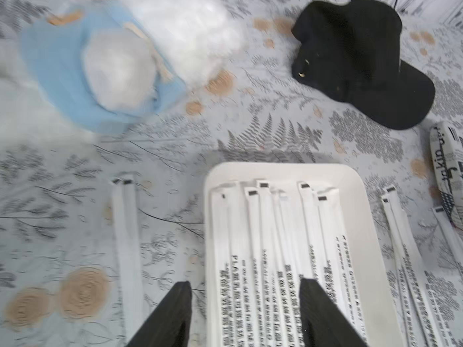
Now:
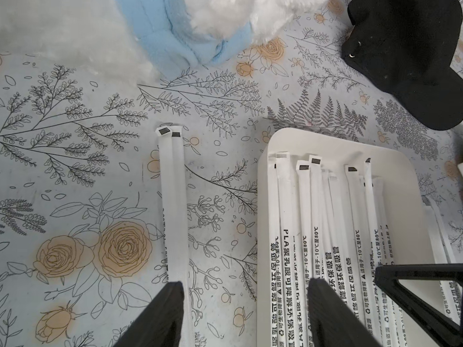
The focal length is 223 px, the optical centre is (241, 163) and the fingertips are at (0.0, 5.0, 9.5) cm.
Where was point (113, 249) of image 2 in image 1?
[74, 294]
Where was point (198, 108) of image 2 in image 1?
[149, 154]
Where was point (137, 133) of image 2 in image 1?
[93, 187]
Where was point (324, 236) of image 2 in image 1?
[275, 256]
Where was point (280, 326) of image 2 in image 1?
out of view
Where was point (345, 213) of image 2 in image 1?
[297, 230]
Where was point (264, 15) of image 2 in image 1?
[189, 68]
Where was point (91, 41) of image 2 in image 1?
[27, 130]
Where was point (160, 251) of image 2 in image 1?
[117, 290]
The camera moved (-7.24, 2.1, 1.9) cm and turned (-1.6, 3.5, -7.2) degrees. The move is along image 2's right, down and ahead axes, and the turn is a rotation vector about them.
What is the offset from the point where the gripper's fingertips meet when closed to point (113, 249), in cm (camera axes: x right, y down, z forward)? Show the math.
Match in image 1: (74, 294)
Lens distortion: small
Without the rotation = (74, 294) rotated by (1.6, -3.5, 7.2) degrees = (39, 269)
Disparity in x = 39 − 113 = -74 px
Pixels from centre = 39 − 241 = -202 px
Depth = (focal length × move right − pixels from centre × move ahead) / disparity = (223 × (-7.24) − (-202) × 1.9) / (-74) = (-1614.52 − (-383.8)) / (-74) = -1230.72 / (-74) = 16.6 cm
Right of the camera ≈ -9.6 cm
Down from the camera ≈ 6.0 cm
From the fingertips = (right, down, depth) − fingertips = (-9.6, 6.0, 16.6) − (0.0, 5.0, 9.5) = (-9.6, 1.0, 7.1) cm
Between the fingers? no
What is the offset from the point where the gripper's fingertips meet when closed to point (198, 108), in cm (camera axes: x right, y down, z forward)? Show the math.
Match in image 1: (149, 154)
Lens distortion: small
Without the rotation = (149, 154) rotated by (1.6, -3.5, 7.2) degrees = (135, 135)
Disparity in x = 135 − 198 = -63 px
Pixels from centre = 135 − 241 = -106 px
Depth = (focal length × move right − pixels from centre × move ahead) / disparity = (223 × (-7.24) − (-106) × 1.9) / (-63) = (-1614.52 − (-201.4)) / (-63) = -1413.12 / (-63) = 22.4 cm
Right of the camera ≈ -4.4 cm
Down from the camera ≈ -5.1 cm
From the fingertips = (right, down, depth) − fingertips = (-4.4, -5.1, 22.4) − (0.0, 5.0, 9.5) = (-4.4, -10.1, 12.9) cm
Between the fingers? no
